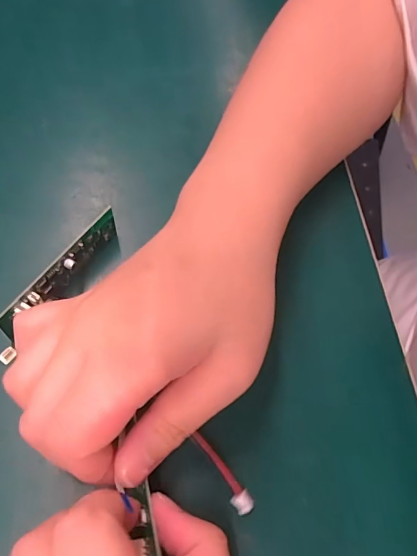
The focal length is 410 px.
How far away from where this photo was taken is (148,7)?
36.2 cm

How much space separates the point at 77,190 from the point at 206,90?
132mm

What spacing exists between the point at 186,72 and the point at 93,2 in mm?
113

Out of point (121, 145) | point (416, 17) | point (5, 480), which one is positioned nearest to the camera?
point (5, 480)

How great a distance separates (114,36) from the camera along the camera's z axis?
1.111 feet

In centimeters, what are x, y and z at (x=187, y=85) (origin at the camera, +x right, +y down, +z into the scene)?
(-1.8, -14.2, 31.8)

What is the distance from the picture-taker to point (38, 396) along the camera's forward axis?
139 mm

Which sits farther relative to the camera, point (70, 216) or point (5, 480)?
point (70, 216)

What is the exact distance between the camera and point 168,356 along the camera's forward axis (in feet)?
0.424

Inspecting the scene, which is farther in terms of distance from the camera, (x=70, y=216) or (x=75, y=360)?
(x=70, y=216)

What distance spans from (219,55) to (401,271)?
235 mm

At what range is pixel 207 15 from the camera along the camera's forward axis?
0.368m

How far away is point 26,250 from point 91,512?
15.6cm

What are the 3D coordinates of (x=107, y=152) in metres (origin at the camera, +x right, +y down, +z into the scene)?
(-0.066, -0.080, 0.267)

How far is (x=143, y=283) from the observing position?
145mm

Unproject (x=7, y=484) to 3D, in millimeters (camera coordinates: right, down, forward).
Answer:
(-85, 87, 161)

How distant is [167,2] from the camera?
368 mm

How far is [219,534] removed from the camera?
14.0 centimetres

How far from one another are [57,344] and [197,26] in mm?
322

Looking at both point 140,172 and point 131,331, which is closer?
point 131,331

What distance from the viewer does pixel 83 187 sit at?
9.86 inches

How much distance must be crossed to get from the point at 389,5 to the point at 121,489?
274 mm

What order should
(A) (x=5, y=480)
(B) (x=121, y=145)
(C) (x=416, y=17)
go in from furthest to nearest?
(B) (x=121, y=145) > (C) (x=416, y=17) > (A) (x=5, y=480)
